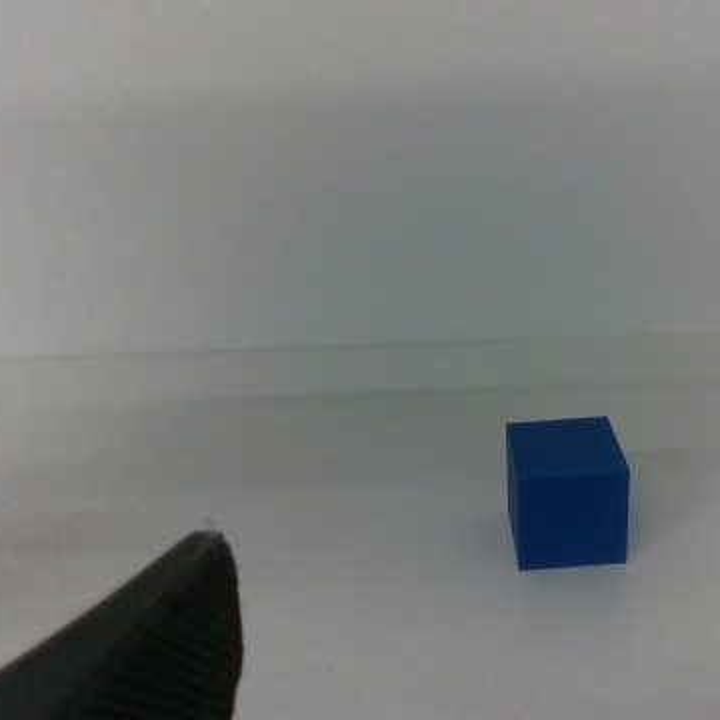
[request] how wide the blue cube is? Reply in plain English.
[reply] About 2.1 inches, judging by the image.
